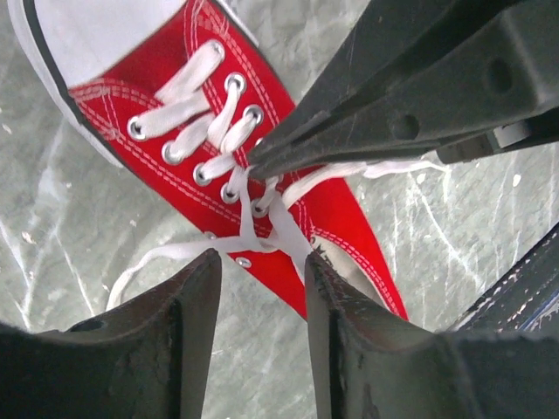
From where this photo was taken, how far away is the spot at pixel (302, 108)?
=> ~13.7 cm
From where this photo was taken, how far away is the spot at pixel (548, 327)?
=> ~37.4 cm
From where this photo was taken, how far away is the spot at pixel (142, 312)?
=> ~8.4 cm
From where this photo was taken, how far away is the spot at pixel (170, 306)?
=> ~8.7 cm
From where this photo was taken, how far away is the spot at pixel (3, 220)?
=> ~17.6 cm
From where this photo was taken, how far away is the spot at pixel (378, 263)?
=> ~20.7 cm
